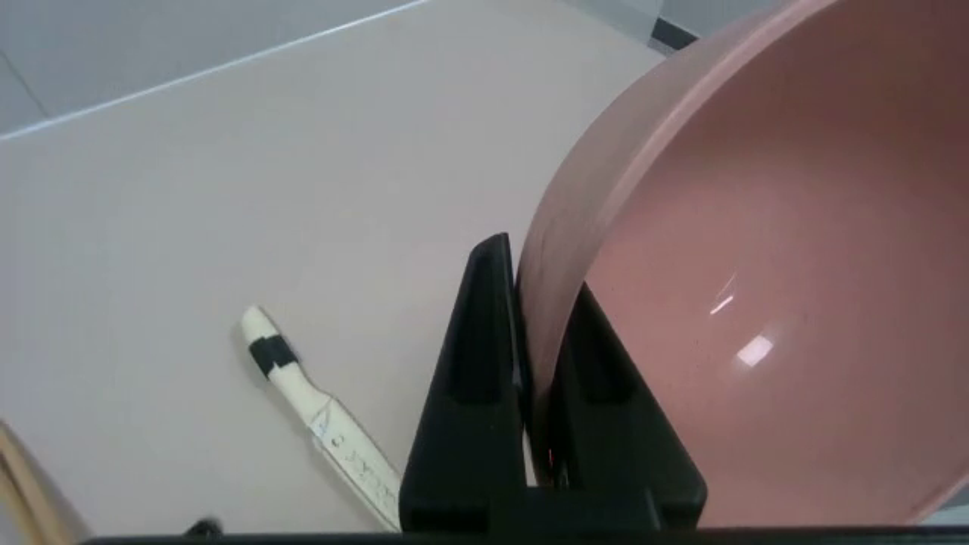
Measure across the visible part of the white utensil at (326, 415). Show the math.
Real span ≈ 2.4 cm
Endpoints: (309, 429), (341, 404)
Span in the image = √((341 − 309)² + (429 − 404)²) = 41 px
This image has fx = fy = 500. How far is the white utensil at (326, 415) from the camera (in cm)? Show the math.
Depth = focal length × real span ÷ span in the image = 500 × 2.4 ÷ 41 = 29.3 cm
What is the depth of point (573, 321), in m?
0.09
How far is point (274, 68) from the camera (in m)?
0.56
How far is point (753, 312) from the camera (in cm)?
15.1
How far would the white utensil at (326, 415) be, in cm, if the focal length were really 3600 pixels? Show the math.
Depth = focal length × real span ÷ span in the image = 3600 × 2.4 ÷ 41 = 210.7 cm
